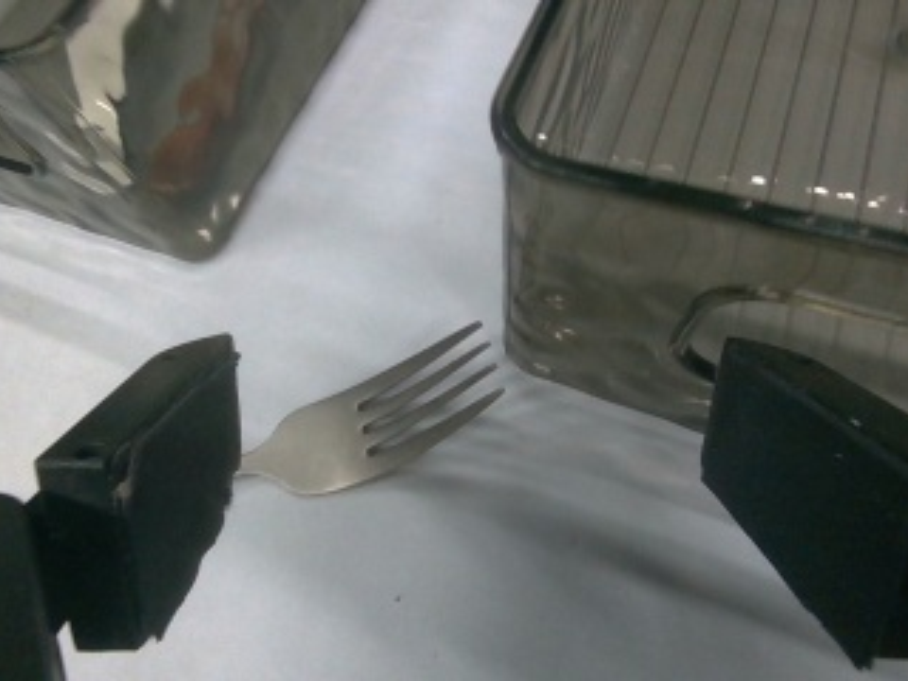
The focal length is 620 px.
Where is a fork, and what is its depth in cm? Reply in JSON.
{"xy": [347, 438], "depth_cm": 14.9}
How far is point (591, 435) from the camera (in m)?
0.142
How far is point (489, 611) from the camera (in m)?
0.131
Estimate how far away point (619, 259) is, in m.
0.089
